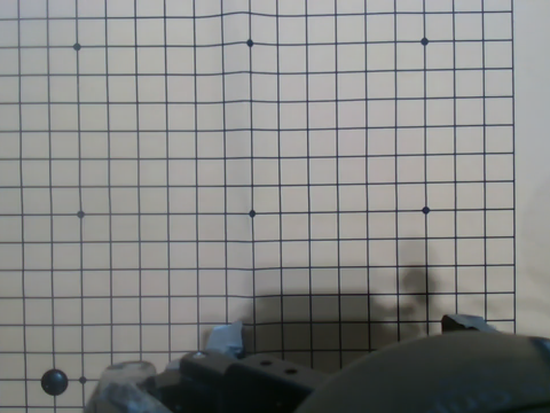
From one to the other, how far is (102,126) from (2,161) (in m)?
0.09

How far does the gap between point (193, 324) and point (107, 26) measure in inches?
9.87

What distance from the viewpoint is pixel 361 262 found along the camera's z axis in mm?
428

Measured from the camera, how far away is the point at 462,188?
1.413 ft

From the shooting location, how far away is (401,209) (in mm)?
429

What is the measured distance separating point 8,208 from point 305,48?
27.4 centimetres

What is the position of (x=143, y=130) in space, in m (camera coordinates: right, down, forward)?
(-0.107, -0.062, 0.418)

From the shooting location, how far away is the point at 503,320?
434 millimetres

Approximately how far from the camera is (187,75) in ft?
1.37

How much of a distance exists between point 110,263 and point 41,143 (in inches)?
4.40

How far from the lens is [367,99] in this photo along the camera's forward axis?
0.43 m

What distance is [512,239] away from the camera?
43.3 centimetres

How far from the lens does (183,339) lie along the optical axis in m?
0.42

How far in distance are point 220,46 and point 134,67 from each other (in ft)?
0.23

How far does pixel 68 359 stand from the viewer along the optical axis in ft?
1.38

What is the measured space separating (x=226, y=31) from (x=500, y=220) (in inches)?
10.62

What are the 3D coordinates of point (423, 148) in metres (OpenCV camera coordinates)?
(0.120, -0.047, 0.429)

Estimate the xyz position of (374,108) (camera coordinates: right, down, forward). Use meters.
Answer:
(0.080, -0.079, 0.426)
